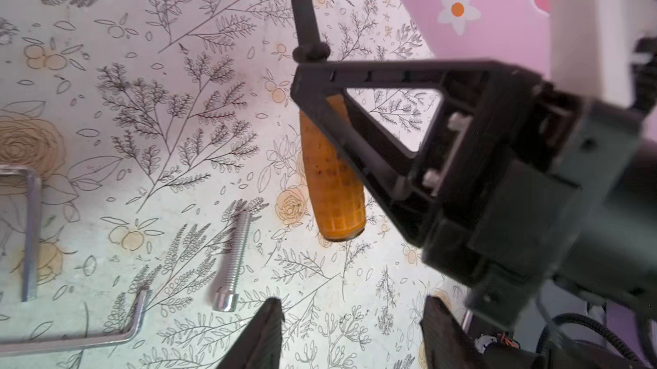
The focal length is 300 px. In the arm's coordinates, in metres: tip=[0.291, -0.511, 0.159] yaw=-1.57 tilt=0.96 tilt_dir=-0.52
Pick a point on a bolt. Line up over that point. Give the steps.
Bolt: pixel (232, 263)
Going straight down, the gripper lands at: (231, 281)
Gap right in the picture ≈ 0.000 m
Gap up in the picture ≈ 0.011 m
Picture right, in the arm's axes = (cos(yaw), sin(yaw)) = (cos(-1.57), sin(-1.57)) = (0.001, -1.000)
Picture up, in the arm's axes = (-sin(yaw), cos(yaw)) = (1.000, 0.001)
Move = gap right × picture right + gap up × picture up = 0.000 × (0.001, -1.000) + 0.011 × (1.000, 0.001) = (0.011, 0.000) m
Target = tip + move = (0.291, -0.511) + (0.011, 0.000) = (0.302, -0.511) m
Distance to move = √(0.011² + 0.000²) = 0.011 m
Lined up before the move (within 0.02 m)? 0.011 < 0.02, so yes
